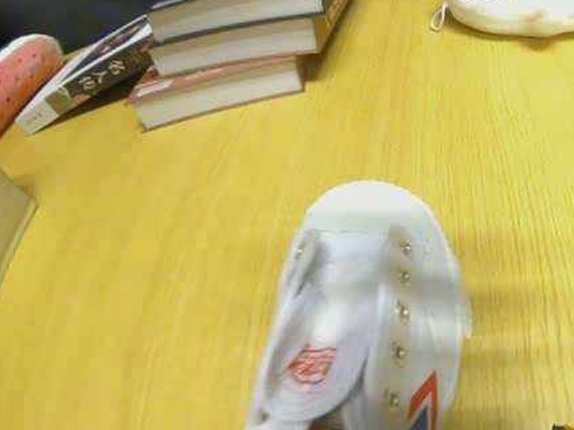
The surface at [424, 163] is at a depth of 283 mm.
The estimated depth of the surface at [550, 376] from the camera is 166 mm.
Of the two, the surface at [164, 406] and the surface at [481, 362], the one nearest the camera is the surface at [481, 362].
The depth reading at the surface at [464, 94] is 325 mm.
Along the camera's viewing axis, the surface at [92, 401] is 250 mm out.
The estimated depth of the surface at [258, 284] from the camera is 261 mm.
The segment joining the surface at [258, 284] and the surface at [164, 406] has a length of 101 mm.
